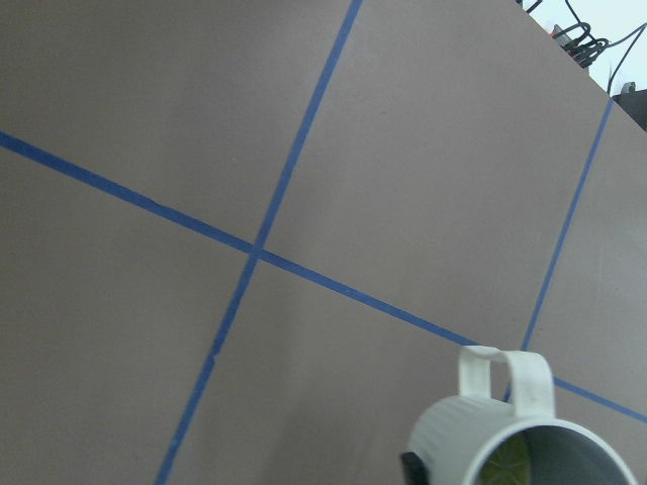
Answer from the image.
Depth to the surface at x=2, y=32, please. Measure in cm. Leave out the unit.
34.5
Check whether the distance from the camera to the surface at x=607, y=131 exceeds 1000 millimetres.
No
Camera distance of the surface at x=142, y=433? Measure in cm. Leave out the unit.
40.0
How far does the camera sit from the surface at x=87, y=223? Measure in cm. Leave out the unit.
37.5
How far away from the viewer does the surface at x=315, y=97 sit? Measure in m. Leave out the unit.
0.453
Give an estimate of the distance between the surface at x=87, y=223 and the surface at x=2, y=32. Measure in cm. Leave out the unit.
15.2
